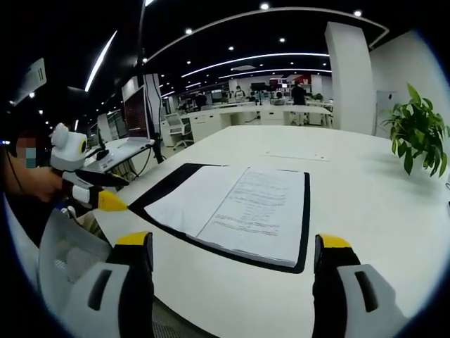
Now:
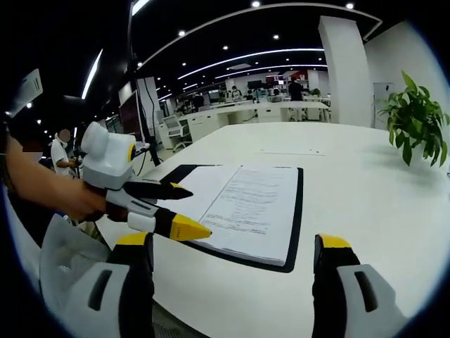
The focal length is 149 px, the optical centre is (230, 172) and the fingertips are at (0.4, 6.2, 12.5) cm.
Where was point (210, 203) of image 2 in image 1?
[219, 203]
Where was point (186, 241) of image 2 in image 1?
[194, 241]
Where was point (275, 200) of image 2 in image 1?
[284, 203]
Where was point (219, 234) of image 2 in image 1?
[229, 235]
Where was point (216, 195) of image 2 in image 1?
[224, 196]
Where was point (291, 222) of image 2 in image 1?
[300, 225]
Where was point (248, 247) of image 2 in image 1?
[259, 248]
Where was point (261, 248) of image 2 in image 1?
[273, 250]
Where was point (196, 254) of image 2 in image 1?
[204, 254]
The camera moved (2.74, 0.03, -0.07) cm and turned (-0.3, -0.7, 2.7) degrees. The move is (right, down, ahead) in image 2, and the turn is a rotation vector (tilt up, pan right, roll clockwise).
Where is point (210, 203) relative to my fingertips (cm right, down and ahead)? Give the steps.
Same point in image 1: (219, 203)
Lens distortion: small
Corrected for the turn = (219, 203) rotated by (0.3, 0.7, -2.7) degrees = (222, 203)
Disparity in x = 222 - 210 = 12 px
Pixels from centre = 222 - 230 = -8 px
Depth = (focal length · move right - pixels from centre · move ahead) / disparity = (149 · 2.74 - (-8) · (-0.07)) / 12 = (408.26 - 0.56) / 12 = 407.7 / 12 = 34.0 cm
Right of the camera ≈ -4.7 cm
Down from the camera ≈ 7.1 cm
From the fingertips = (right, down, depth) - fingertips = (-4.7, 7.1, 34.0) - (0.4, 6.2, 12.5) = (-5.1, 0.9, 21.5) cm
Between the fingers? no
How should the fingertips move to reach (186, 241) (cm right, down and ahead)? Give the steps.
Same point in image 1: (194, 241)
Lens distortion: too large to triangulate
Depth ≈ 26.3 cm
Right of the camera ≈ -8.7 cm
Down from the camera ≈ 13.5 cm
From the fingertips = (right, down, depth) - fingertips = (-8.7, 13.5, 26.3) - (0.4, 6.2, 12.5) = (-9.1, 7.3, 13.8) cm
Between the fingers? no
